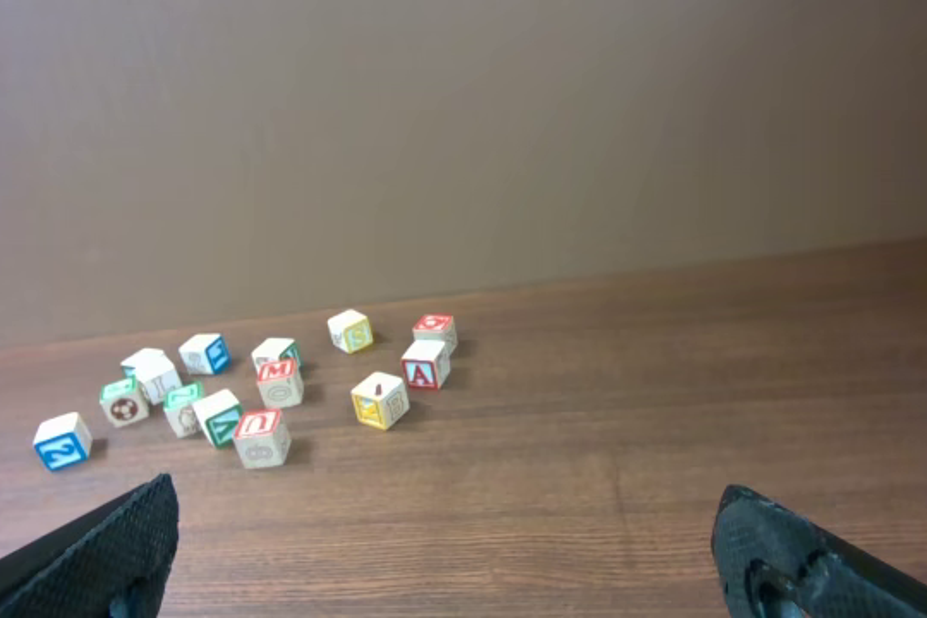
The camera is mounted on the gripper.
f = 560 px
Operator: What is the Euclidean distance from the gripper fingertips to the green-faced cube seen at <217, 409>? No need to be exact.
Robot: About 38 centimeters.
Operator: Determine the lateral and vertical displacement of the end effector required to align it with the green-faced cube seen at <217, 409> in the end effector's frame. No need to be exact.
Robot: 18 centimeters left, then 18 centimeters down.
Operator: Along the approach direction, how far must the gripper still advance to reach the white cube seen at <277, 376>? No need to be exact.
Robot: About 33 centimeters.
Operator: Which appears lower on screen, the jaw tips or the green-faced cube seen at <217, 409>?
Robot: The jaw tips.
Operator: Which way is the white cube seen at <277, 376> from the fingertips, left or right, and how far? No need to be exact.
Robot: 14 centimeters left.
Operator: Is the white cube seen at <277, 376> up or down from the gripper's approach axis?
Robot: Down.
